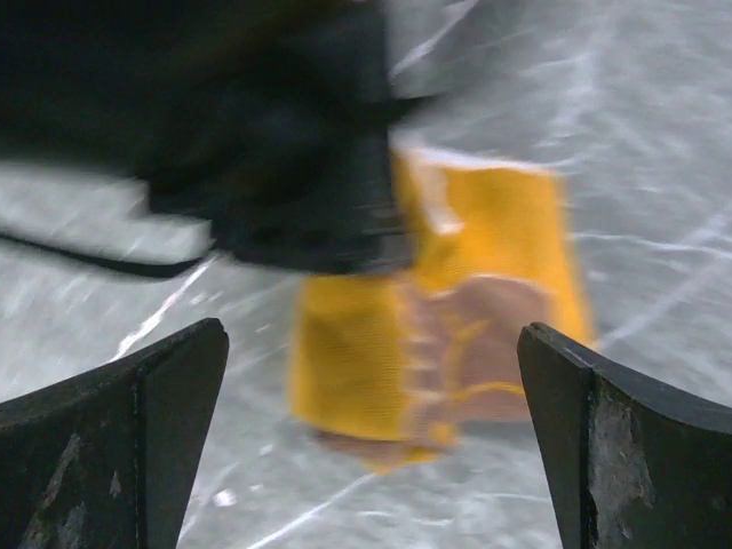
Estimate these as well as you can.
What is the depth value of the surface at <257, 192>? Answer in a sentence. The surface at <257, 192> appears at a camera distance of 5.6 in.
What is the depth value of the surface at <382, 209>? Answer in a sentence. The surface at <382, 209> appears at a camera distance of 6.1 in.
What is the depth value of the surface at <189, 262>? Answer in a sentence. The surface at <189, 262> appears at a camera distance of 10.1 in.
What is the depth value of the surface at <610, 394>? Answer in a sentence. The surface at <610, 394> appears at a camera distance of 3.4 in.
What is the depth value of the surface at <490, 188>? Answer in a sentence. The surface at <490, 188> appears at a camera distance of 10.1 in.
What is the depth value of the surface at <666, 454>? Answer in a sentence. The surface at <666, 454> appears at a camera distance of 2.7 in.
